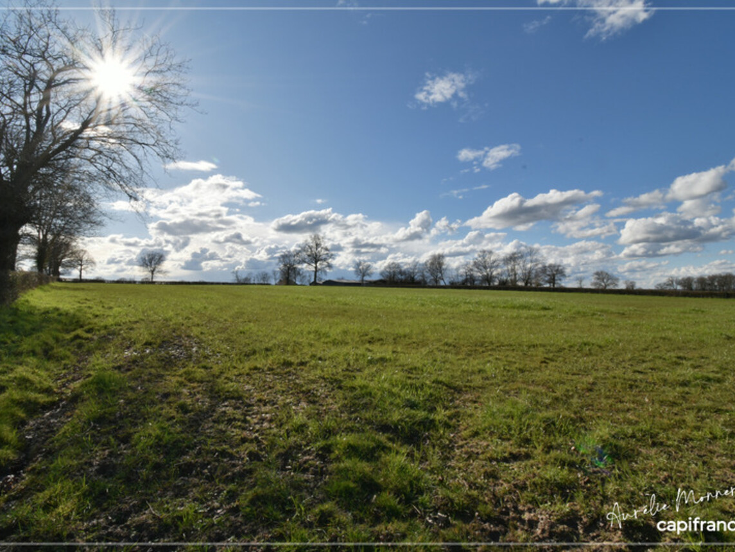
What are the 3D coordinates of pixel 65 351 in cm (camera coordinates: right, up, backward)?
(-906, -227, -981)

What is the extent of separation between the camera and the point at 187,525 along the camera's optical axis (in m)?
3.67

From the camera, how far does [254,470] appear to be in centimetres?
463

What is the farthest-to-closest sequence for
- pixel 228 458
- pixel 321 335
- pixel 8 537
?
pixel 321 335 > pixel 228 458 > pixel 8 537

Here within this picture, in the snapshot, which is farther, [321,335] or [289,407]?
[321,335]

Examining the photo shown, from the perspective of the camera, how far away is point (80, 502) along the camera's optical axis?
397 centimetres

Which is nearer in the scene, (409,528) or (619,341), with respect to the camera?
(409,528)

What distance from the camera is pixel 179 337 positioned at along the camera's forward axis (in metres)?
12.3

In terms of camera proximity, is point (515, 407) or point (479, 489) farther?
point (515, 407)

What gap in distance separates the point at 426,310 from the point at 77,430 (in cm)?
2013

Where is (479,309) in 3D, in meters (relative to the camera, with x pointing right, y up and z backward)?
(8.10, -2.47, -24.66)

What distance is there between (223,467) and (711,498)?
6.20 meters

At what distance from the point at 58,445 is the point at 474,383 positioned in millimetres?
8032

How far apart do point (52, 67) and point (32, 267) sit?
40.9 m

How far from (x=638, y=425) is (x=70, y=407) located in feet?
35.0

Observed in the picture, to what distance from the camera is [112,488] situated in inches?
167

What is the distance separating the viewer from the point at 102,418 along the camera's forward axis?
5995 millimetres

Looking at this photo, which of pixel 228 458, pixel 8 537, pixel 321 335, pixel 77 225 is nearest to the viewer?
pixel 8 537

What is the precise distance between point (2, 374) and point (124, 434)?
16.3 feet

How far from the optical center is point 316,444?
17.2 ft

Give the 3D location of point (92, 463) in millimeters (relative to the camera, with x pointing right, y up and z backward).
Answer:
(-3961, -2707, -4715)

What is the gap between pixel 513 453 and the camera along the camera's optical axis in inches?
202

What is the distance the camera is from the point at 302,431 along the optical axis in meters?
5.66
